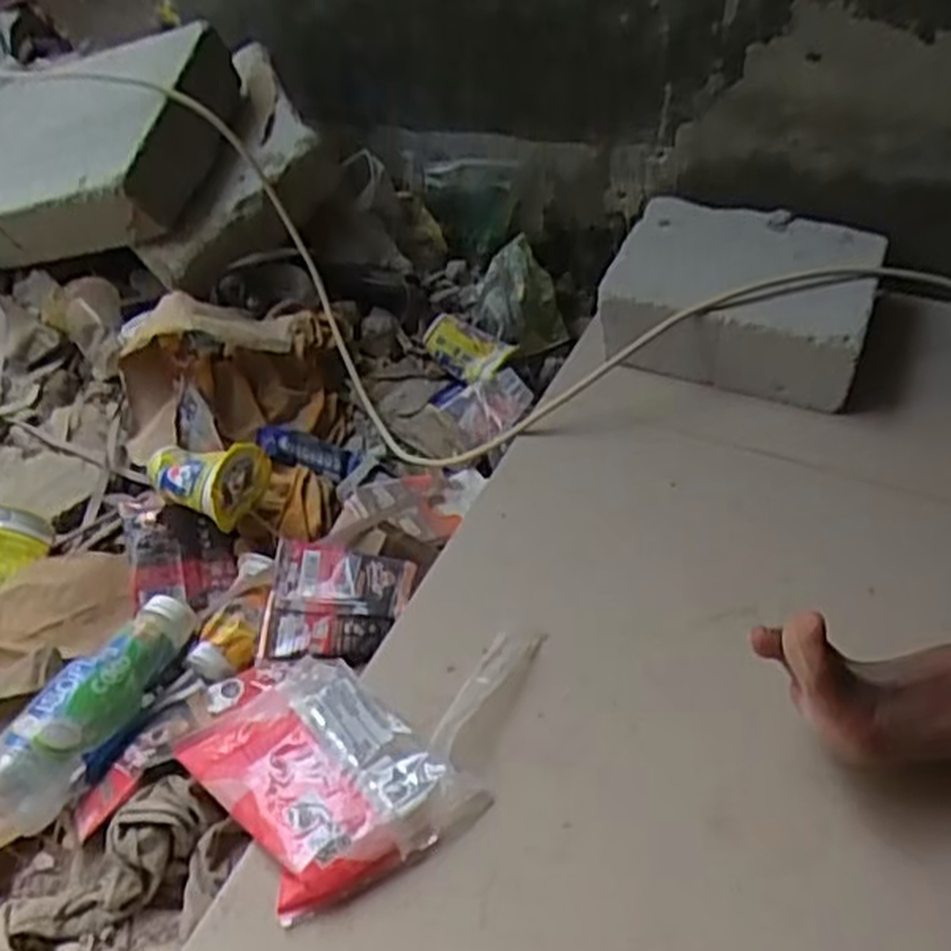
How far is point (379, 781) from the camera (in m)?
0.582
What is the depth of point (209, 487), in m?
0.746
